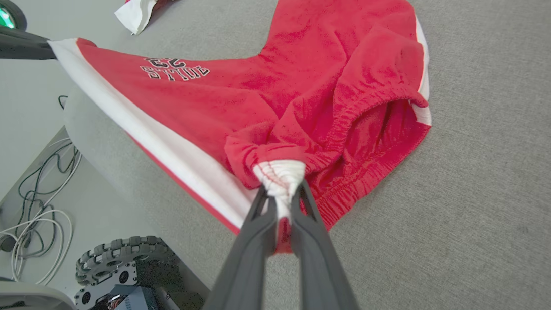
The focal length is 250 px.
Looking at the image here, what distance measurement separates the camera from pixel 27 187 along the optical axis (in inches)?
40.93

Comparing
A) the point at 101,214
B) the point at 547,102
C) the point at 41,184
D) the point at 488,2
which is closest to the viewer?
the point at 547,102

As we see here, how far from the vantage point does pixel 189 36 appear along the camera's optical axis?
0.385 meters

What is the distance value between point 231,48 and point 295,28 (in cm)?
9.8

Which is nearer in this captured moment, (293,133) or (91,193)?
(293,133)

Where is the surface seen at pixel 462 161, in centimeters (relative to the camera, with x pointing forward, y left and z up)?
(17.5, -13.8, -0.5)

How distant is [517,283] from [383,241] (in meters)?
0.078

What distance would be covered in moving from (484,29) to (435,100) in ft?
0.319

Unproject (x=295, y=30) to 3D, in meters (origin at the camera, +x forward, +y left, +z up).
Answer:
(0.270, -0.022, 0.139)

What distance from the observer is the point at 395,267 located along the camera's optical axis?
165 mm

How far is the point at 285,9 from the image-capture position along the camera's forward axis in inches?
11.11

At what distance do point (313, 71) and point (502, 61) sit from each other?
0.536 ft

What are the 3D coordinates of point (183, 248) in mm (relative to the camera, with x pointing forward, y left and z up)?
(251, 91, -92)

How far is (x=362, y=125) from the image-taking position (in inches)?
6.92

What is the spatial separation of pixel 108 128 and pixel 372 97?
395mm

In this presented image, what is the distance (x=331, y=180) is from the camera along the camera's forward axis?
17.4cm

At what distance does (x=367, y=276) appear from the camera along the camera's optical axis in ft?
0.559

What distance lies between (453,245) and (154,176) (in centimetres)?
30.4

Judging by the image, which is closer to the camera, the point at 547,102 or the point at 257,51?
the point at 547,102

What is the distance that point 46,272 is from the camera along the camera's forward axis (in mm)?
816

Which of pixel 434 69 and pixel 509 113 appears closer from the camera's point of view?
pixel 509 113

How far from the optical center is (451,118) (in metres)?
0.189

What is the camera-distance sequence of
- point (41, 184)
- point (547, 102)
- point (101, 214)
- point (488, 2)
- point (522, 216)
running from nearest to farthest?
point (522, 216) < point (547, 102) < point (488, 2) < point (101, 214) < point (41, 184)
